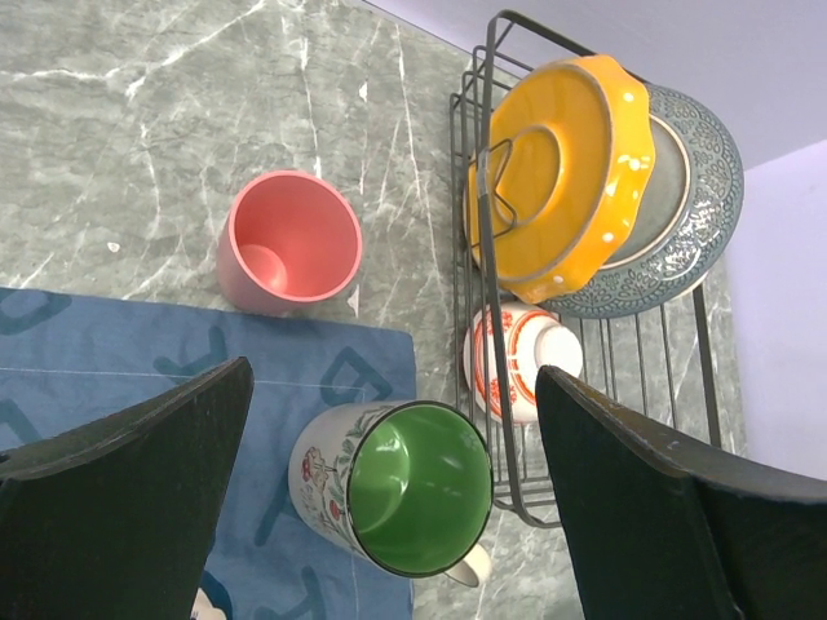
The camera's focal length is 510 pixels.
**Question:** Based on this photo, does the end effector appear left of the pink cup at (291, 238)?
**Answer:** no

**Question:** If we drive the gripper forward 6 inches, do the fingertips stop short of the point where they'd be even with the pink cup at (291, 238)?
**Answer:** yes

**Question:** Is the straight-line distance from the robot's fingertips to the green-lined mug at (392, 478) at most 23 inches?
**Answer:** yes

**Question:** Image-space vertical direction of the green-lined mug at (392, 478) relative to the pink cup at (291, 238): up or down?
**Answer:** down

